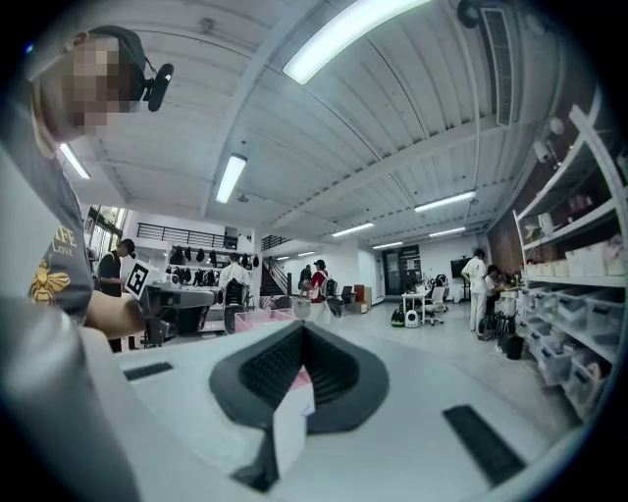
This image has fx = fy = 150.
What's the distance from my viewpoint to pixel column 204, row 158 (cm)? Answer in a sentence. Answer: Pixel column 204, row 158 has a depth from the camera of 168.3 centimetres.
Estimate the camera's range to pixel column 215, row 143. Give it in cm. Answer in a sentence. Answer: Pixel column 215, row 143 lies at roughly 138.9 centimetres from the camera.
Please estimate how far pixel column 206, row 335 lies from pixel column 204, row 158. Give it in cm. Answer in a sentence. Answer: The 3D distance between pixel column 206, row 335 and pixel column 204, row 158 comes to 324.1 centimetres.
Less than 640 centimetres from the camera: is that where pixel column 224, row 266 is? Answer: Yes
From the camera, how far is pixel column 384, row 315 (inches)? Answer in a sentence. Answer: The camera is separated from pixel column 384, row 315 by 166.3 inches.
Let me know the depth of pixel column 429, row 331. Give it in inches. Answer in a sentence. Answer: The distance from the camera to pixel column 429, row 331 is 93.4 inches.
